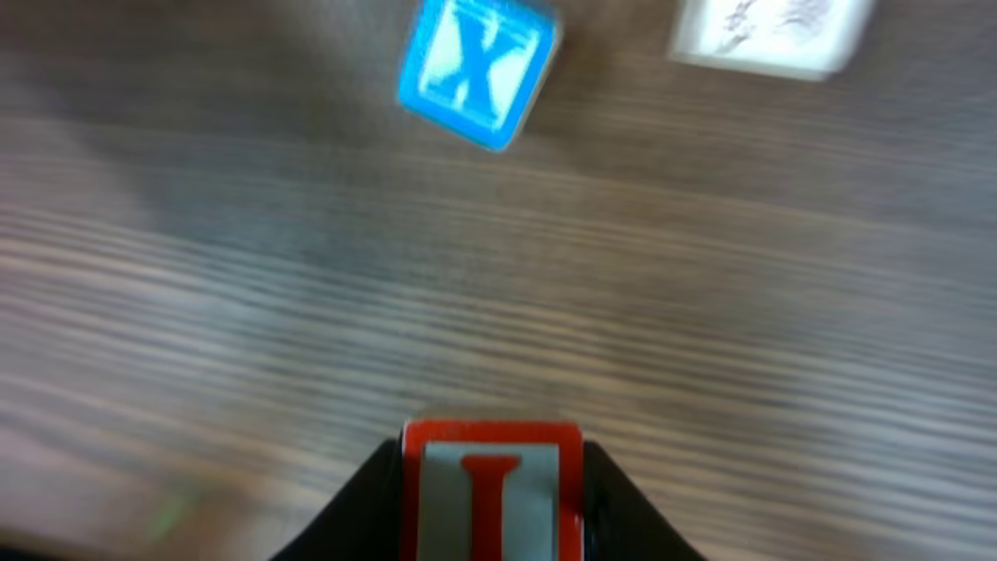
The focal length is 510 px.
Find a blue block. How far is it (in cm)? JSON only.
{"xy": [469, 81], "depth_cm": 10.9}
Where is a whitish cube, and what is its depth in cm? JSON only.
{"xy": [771, 30], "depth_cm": 9.5}
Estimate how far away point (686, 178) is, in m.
0.14
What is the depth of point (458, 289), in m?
0.17
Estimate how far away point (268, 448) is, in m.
0.22
